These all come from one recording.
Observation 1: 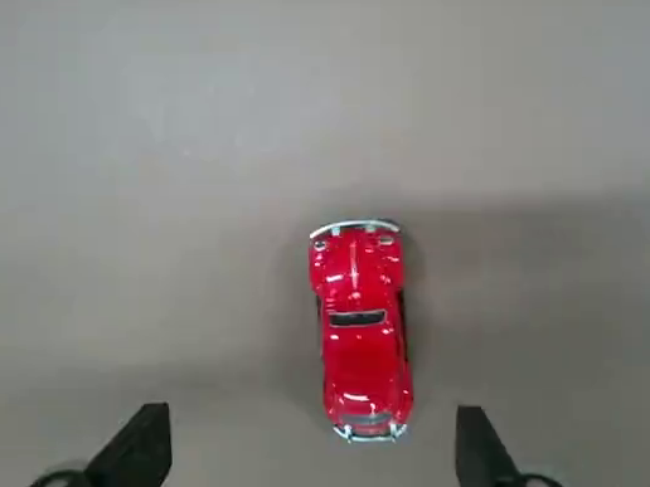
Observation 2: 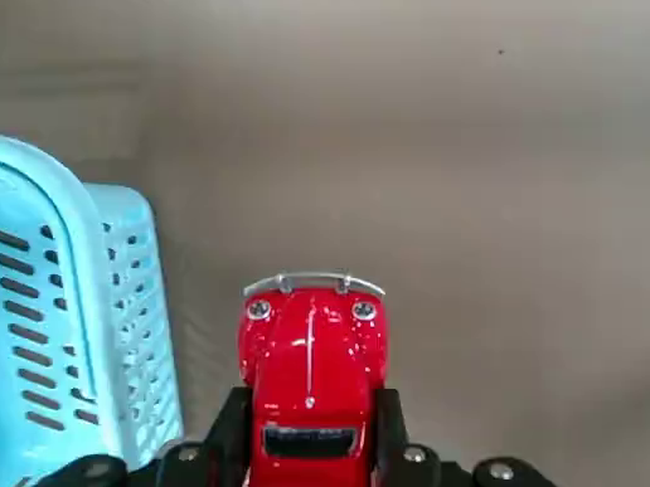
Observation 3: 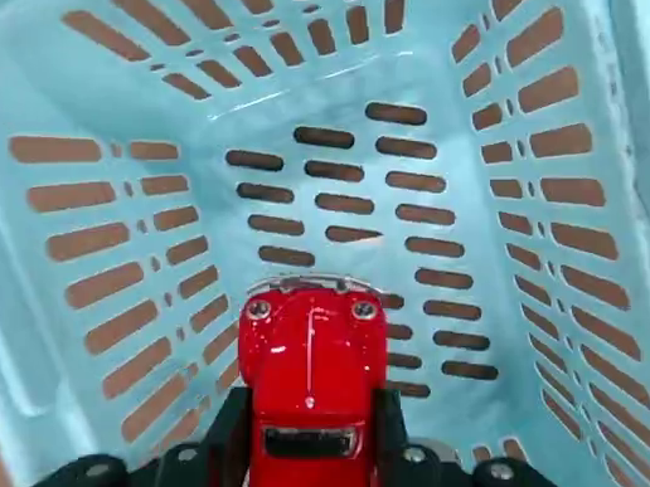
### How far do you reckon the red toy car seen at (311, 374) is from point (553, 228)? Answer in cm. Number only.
13.6

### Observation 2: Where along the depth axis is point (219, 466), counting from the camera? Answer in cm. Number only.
11.1

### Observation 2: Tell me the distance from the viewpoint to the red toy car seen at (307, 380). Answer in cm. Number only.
12.8

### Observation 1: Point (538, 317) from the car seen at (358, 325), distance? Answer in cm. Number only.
9.4

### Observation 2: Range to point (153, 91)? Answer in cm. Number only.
41.6

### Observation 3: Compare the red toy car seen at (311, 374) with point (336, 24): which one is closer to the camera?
red toy car seen at (311, 374)

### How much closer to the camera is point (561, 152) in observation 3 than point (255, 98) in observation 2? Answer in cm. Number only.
23.2

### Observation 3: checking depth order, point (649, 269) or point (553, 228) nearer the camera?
point (649, 269)

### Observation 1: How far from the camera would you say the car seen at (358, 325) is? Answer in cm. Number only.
22.9

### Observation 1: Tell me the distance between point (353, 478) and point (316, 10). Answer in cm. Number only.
24.7

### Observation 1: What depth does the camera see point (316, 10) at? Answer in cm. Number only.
23.2

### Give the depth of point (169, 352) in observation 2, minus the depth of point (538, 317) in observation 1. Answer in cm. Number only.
19.9

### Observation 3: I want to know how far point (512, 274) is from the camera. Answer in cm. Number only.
29.1

